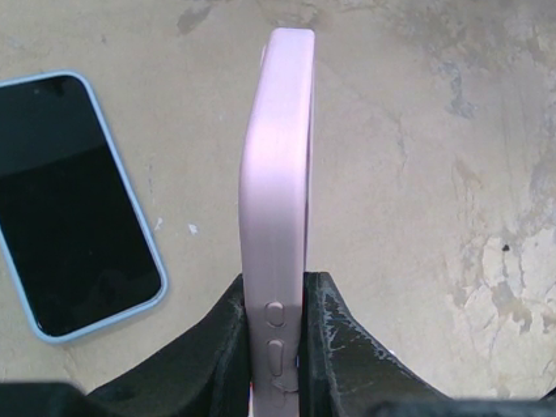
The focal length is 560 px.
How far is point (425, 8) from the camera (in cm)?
51.8
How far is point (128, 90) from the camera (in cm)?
36.4
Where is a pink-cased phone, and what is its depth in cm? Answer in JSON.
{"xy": [280, 119], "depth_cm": 10.5}
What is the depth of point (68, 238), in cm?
31.1
